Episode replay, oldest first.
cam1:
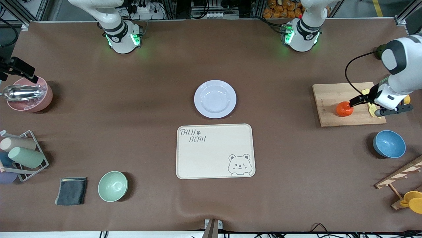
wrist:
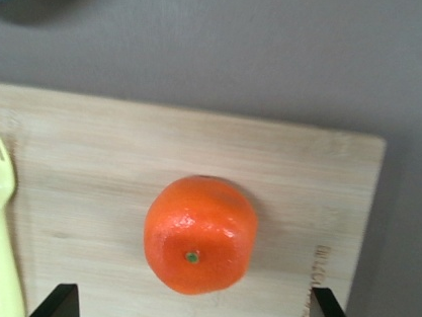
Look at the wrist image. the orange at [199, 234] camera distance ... 23.2 cm
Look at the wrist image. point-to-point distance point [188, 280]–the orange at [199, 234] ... 3.3 cm
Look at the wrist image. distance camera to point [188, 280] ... 24.2 cm
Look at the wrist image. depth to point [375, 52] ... 26.8 cm
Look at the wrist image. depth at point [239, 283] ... 30.0 cm
